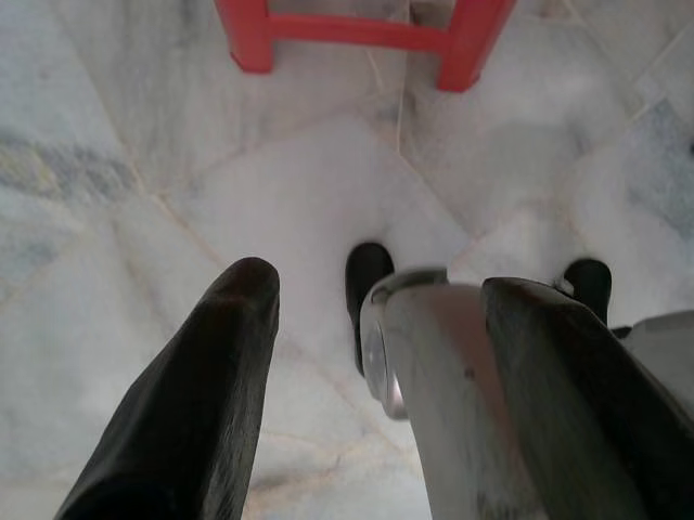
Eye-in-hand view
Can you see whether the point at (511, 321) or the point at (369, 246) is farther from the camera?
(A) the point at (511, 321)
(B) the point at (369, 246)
B
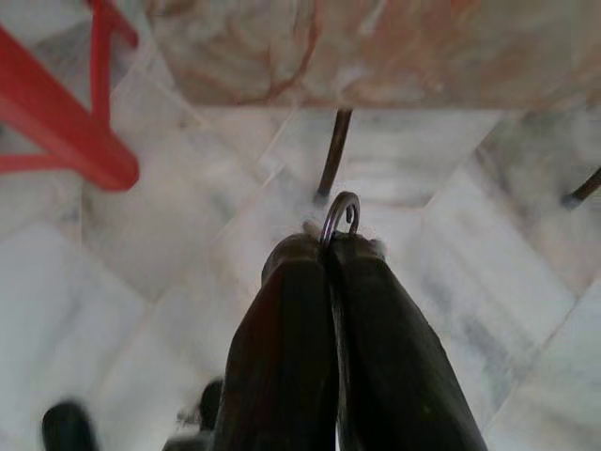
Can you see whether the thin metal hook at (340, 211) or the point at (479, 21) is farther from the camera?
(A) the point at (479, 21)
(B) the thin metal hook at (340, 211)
A
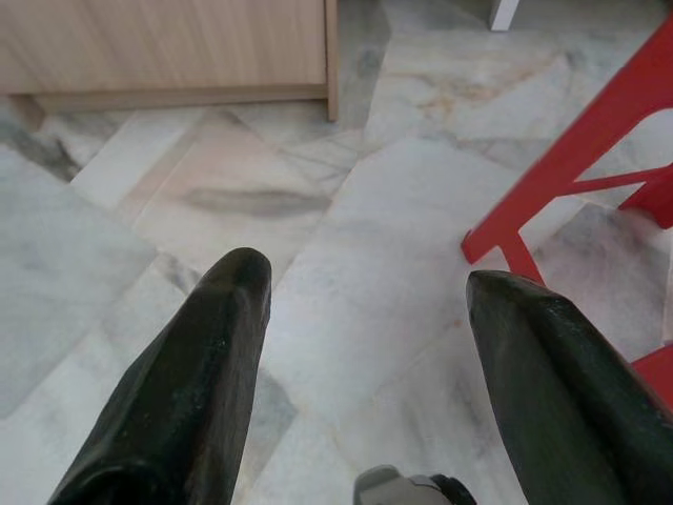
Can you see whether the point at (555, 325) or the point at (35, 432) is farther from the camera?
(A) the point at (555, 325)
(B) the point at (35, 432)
B
